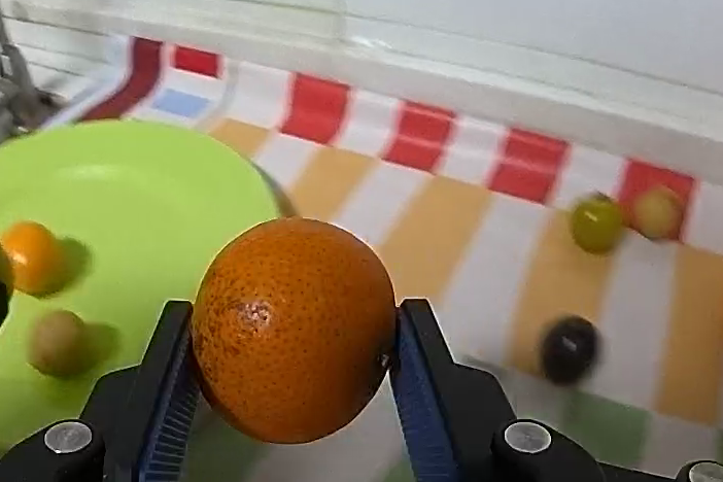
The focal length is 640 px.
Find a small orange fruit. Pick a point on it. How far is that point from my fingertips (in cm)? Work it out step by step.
Where the fingertips would meet: at (301, 322), depth ≈ 12.9 cm
Small orange fruit: at (295, 305), depth ≈ 10.0 cm
Forward = object depth - fingertip depth = 10.0 - 12.9 = -2.9 cm
Right of the fingertips ≈ -0.1 cm
Down from the fingertips ≈ -1.1 cm
Straight-line distance = √(forward² + right² + down²) = √((-2.9)² + (-0.1)² + (-1.1)²) = 3.1 cm
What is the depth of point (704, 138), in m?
0.293
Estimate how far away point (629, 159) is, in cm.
32.1
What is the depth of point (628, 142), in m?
0.318
